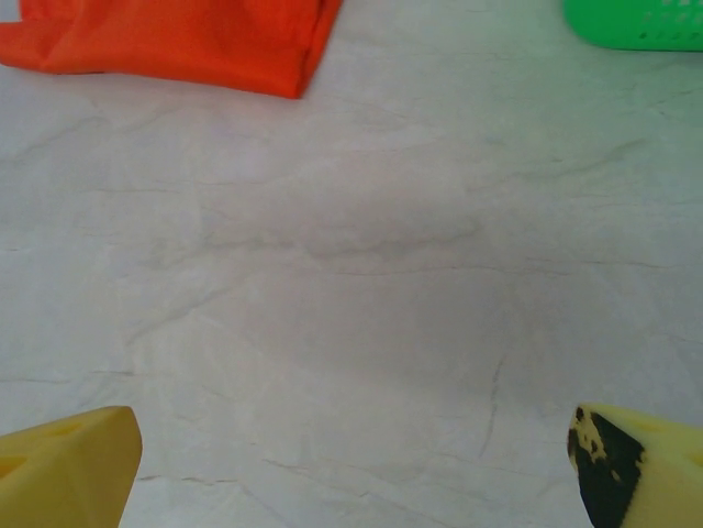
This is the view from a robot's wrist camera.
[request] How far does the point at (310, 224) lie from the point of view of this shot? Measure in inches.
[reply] about 9.5 inches
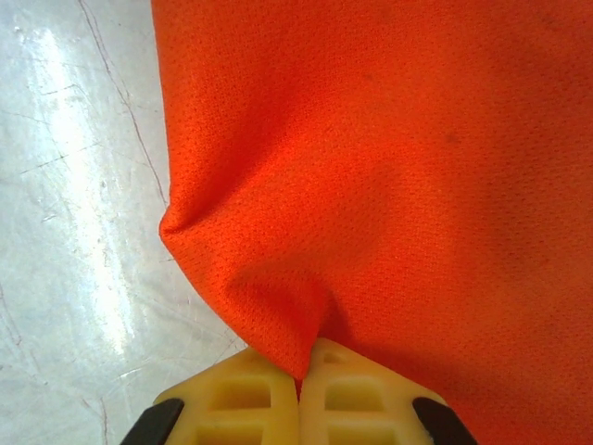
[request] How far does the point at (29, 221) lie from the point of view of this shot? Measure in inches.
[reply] about 3.7 inches
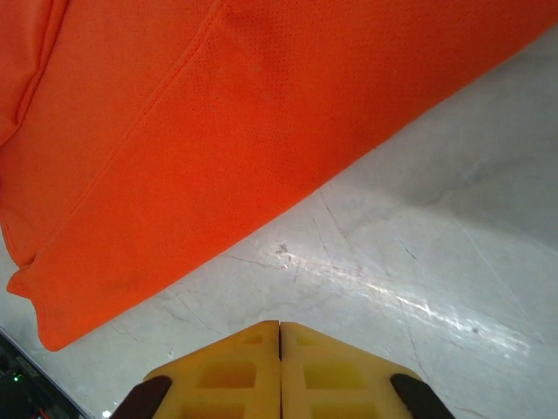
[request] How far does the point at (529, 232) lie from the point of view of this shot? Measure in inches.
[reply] about 4.0 inches
